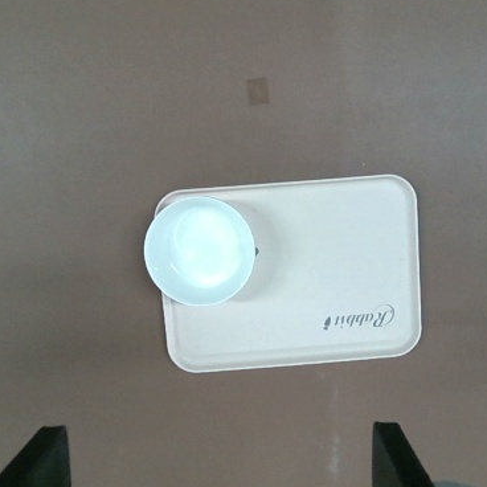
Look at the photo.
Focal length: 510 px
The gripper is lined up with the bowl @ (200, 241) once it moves 5.4cm left and 2.3cm up.
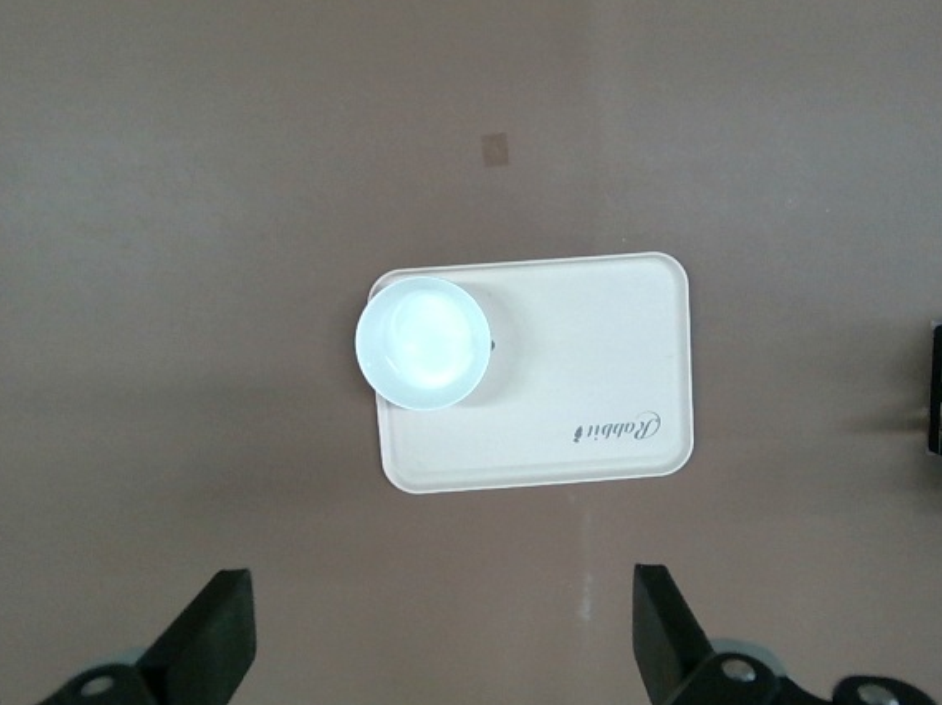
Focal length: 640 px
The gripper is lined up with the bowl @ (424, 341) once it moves 4.9cm left and 1.9cm up.
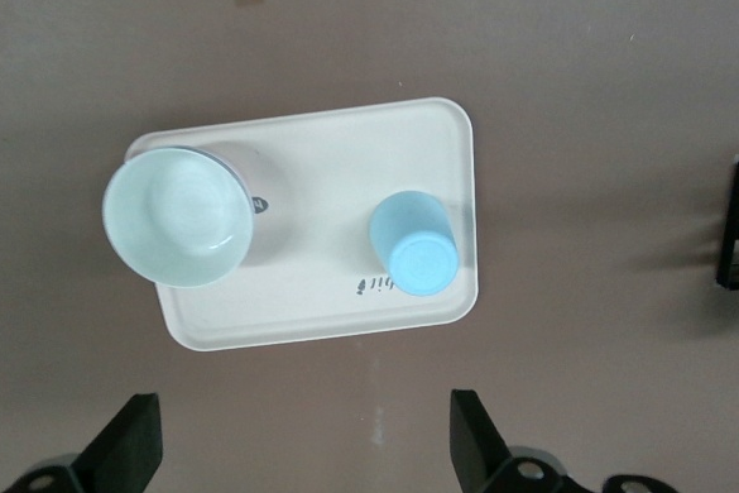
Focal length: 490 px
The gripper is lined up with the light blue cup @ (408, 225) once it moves 6.4cm right and 3.5cm up.
